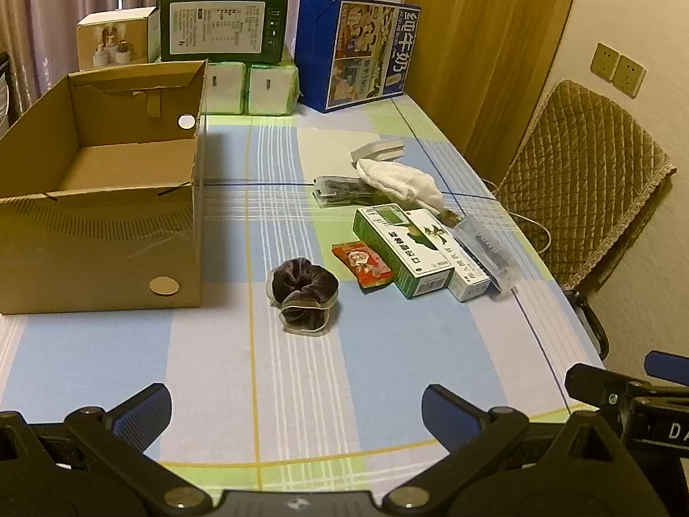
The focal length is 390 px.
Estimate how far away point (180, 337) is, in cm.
31.8
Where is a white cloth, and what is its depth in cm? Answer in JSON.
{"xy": [398, 178], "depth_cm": 43.5}
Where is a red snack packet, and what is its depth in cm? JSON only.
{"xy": [362, 264], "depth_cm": 38.0}
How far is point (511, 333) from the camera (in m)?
0.361
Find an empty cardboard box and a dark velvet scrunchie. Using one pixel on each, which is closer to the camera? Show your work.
Empty cardboard box: at (76, 256), depth ~ 26.6 cm
Dark velvet scrunchie: at (304, 297), depth ~ 31.6 cm
Compare the depths: 26.6 < 31.6
Answer: empty cardboard box
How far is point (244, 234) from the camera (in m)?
0.417
